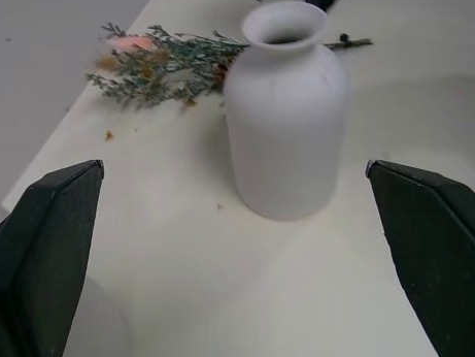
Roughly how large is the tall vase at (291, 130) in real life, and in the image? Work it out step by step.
Real span ≈ 14.0 cm
Opposite edges: (277, 2), (302, 216)
Span in the image = √((302 − 277)² + (216 − 2)²) = 215 px
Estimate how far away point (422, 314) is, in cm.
7.9
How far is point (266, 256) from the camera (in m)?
0.266
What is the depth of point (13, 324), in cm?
6.2
